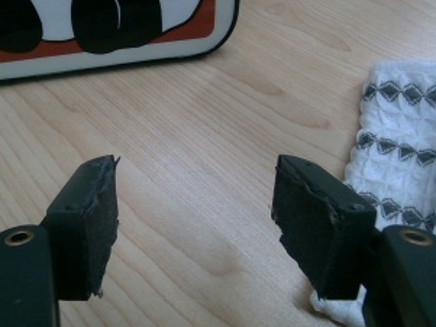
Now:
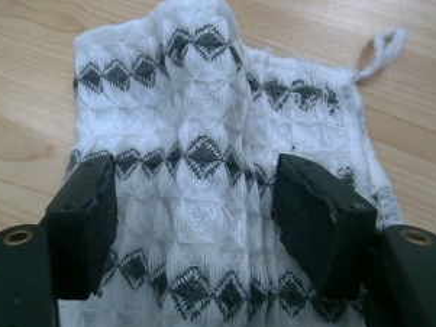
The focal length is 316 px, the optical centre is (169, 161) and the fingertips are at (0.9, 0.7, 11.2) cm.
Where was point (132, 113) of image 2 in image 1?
[411, 121]
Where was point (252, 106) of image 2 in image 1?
out of view
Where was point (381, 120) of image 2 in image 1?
out of view
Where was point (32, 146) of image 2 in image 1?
[314, 119]
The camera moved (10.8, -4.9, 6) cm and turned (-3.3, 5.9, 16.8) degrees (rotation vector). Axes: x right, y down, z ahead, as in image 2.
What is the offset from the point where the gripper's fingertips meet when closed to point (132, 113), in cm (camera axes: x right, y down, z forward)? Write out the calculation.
In image 1: (411, 121)
Lens distortion: small
Without the rotation = (411, 121) rotated by (3.3, -5.9, -16.8) degrees = (344, 45)
Disparity in x = 344 - 132 = 212 px
Pixels from centre = 344 - 169 = 175 px
Depth = (focal length * move right - pixels from centre * move ahead) / disparity = (316 * 10.8 - 175 * 6) / 212 = (3412.8 - 1050) / 212 = 2362.8 / 212 = 11.1 cm
Right of the camera = (x - centre x) * depth / focal length = (132 - 169) * 11.1 / 316 = -1.3 cm
Down from the camera = (y - centre y) * depth / focal length = (113 - 161) * 11.1 / 316 = -1.7 cm
Offset = (right, down, depth) - fingertips = (-1.3, -1.7, 11.1) - (0.9, 0.7, 11.2) = (-2.2, -2.4, -0.1) cm
Is that point where the fingertips would close? no
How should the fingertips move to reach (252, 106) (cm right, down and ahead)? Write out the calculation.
In image 1: out of view, so can't triangulate
Depth ~ 10.1 cm
Right of the camera = (x - centre x) * depth / focal length = (252 - 169) * 10.1 / 316 = 2.7 cm
Down from the camera = (y - centre y) * depth / focal length = (106 - 161) * 10.1 / 316 = -1.8 cm
Offset = (right, down, depth) - fingertips = (2.7, -1.8, 10.1) - (0.9, 0.7, 11.2) = (1.8, -2.5, -1.1) cm
Is that point where the fingertips would close? no
